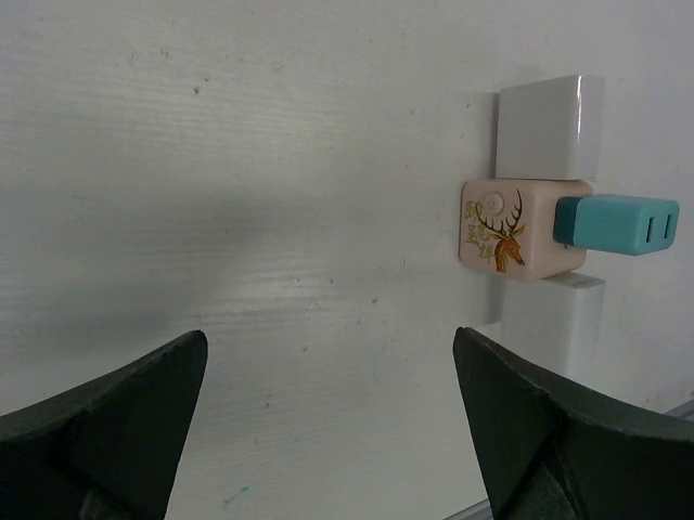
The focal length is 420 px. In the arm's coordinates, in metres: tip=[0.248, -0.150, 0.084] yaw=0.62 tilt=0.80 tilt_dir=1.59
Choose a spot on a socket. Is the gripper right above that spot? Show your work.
Socket: pixel (504, 224)
Going straight down, the gripper lands at: (259, 283)
Offset right in the picture ≈ 0.134 m
Offset up in the picture ≈ 0.026 m
Picture right, in the arm's axes = (cos(yaw), sin(yaw)) = (cos(0.62), sin(0.62)) = (0.814, 0.581)
Picture up, in the arm's axes = (-sin(yaw), cos(yaw)) = (-0.581, 0.814)
Move = offset right * picture right + offset up * picture up = 0.134 * (0.814, 0.581) + 0.026 * (-0.581, 0.814) = (0.094, 0.099) m
Target = tip + move = (0.248, -0.150) + (0.094, 0.099) = (0.342, -0.051) m
Distance to move = sqrt(0.094^2 + 0.099^2) = 0.137 m
Lined up (within 0.02 m)? 0.137 >= 0.02, so no
